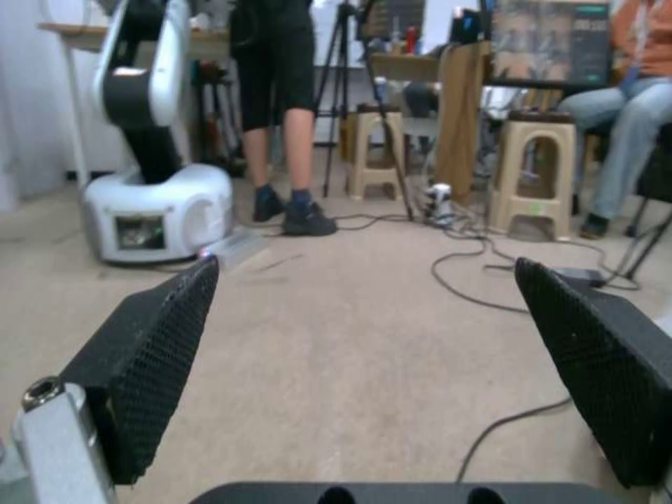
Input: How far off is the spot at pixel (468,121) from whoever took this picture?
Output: I'd say 171.6 centimeters.
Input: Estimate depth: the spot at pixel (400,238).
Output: The spot at pixel (400,238) sits about 133.0 centimeters away.
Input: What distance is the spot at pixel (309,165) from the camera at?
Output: I'd estimate 130.7 centimeters.
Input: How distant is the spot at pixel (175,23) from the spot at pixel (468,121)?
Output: Looks like 134.8 centimeters.
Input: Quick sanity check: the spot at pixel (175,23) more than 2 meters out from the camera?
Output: no
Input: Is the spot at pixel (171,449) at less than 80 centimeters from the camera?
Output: yes
